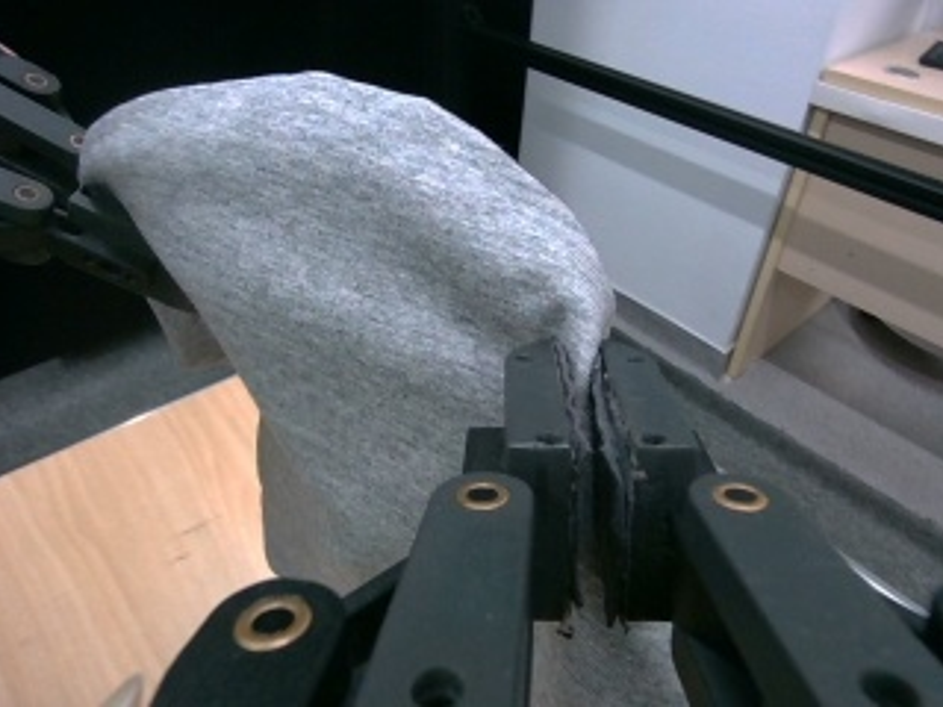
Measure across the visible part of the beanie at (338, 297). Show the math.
Actual span ≈ 7.7 cm
Endpoints: (224, 354), (546, 194)
Apparent span = sqrt((546 - 224)^2 + (354 - 194)^2) = 360 px
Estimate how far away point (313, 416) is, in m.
0.134
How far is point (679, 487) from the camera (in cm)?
7.6
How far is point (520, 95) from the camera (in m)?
1.359
